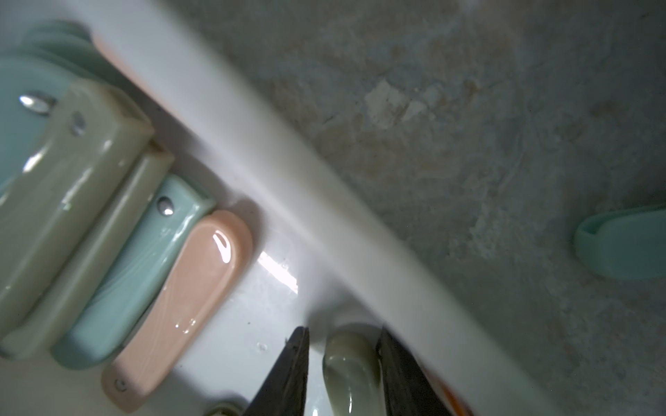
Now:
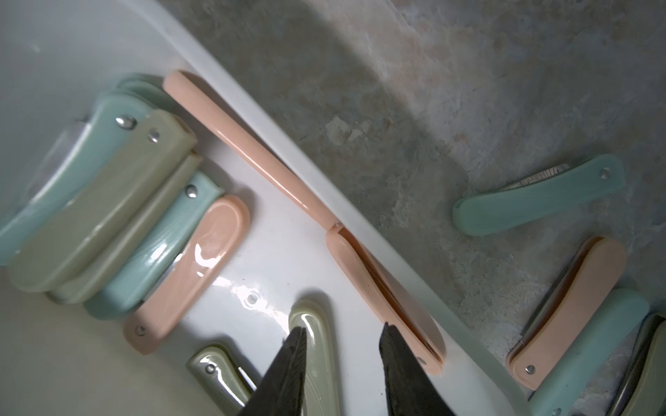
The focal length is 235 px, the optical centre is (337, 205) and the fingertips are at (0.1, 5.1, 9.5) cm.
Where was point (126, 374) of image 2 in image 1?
out of view
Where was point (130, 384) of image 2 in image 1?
out of view
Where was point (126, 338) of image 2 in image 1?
[105, 392]
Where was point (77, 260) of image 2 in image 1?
[10, 307]
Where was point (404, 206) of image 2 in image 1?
[491, 225]
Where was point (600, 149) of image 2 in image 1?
out of view
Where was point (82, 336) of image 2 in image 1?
[50, 389]
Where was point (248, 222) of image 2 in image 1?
[251, 248]
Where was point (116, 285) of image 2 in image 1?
[83, 329]
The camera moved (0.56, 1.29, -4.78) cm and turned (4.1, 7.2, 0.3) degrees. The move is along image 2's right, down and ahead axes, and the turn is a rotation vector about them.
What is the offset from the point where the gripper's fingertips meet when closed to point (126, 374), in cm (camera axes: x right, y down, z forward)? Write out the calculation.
In image 1: out of view, so can't triangulate
Depth ≈ 12.7 cm
Right of the camera ≈ -11.5 cm
Down from the camera ≈ 8.6 cm
From the fingertips = (right, down, depth) - fingertips = (-11.5, 8.6, 12.7) - (0.1, 5.1, 9.5) = (-11.6, 3.5, 3.2) cm
Between the fingers? no
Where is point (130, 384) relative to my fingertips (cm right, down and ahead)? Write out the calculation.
In image 1: out of view, so can't triangulate
Depth ≈ 12.7 cm
Right of the camera ≈ -11.3 cm
Down from the camera ≈ 9.1 cm
From the fingertips = (right, down, depth) - fingertips = (-11.3, 9.1, 12.7) - (0.1, 5.1, 9.5) = (-11.4, 4.0, 3.2) cm
Between the fingers? no
